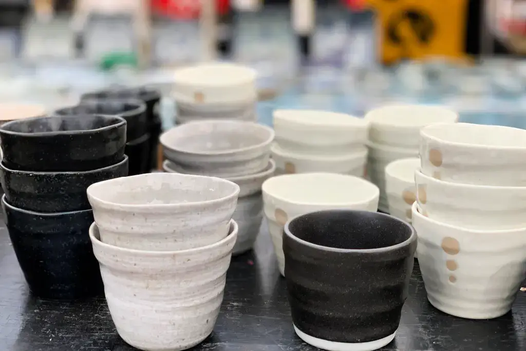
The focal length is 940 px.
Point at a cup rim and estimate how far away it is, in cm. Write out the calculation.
Pixel: (166, 253)
Edge pixels: (93, 243), (236, 235)
Size in the image = sqrt((236 - 93)^2 + (243 - 235)^2) = 143 px
Real size: about 9.1 cm
Distance = focal length * real size / size in the image = 940 * 9.1 / 143 = 59.8 cm
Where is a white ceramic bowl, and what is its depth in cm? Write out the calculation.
Pixel: (163, 211)
Edge pixels: (93, 212), (235, 209)
Size in the image = sqrt((235 - 93)^2 + (212 - 209)^2) = 142 px
Real size: about 9.0 cm
Distance = focal length * real size / size in the image = 940 * 9.0 / 142 = 59.6 cm
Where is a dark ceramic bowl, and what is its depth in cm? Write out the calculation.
Pixel: (114, 109)
Edge pixels: (56, 110), (146, 118)
Size in the image = sqrt((146 - 56)^2 + (118 - 110)^2) = 90 px
Real size: about 7.9 cm
Distance = focal length * real size / size in the image = 940 * 7.9 / 90 = 82.5 cm
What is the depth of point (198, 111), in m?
0.954
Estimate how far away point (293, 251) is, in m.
0.601
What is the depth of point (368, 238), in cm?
64.9
